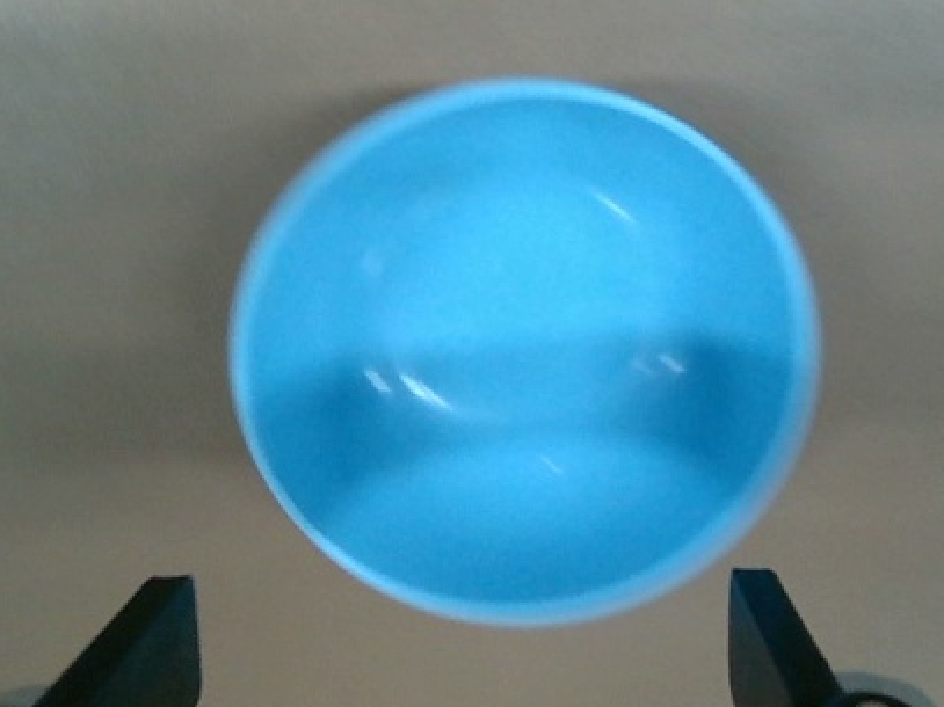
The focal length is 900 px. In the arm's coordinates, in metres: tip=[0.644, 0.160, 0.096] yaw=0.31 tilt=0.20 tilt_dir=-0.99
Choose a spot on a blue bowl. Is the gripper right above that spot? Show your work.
Blue bowl: pixel (525, 351)
Going straight down, the gripper lands at: (469, 367)
Gap right in the picture: about 0.017 m
Gap up in the picture: about 0.004 m
Picture right, in the arm's axes = (cos(yaw), sin(yaw)) = (cos(0.31), sin(0.31)) = (0.952, 0.305)
Picture up, in the arm's axes = (-sin(yaw), cos(yaw)) = (-0.305, 0.952)
Move = gap right * picture right + gap up * picture up = 0.017 * (0.952, 0.305) + 0.004 * (-0.305, 0.952) = (0.015, 0.009) m
Goal = tip + move = (0.644, 0.160) + (0.015, 0.009) = (0.659, 0.169) m
Distance to move = sqrt(0.015^2 + 0.009^2) = 0.017 m
Lined up (within 0.02 m)? 0.017 < 0.02, so yes
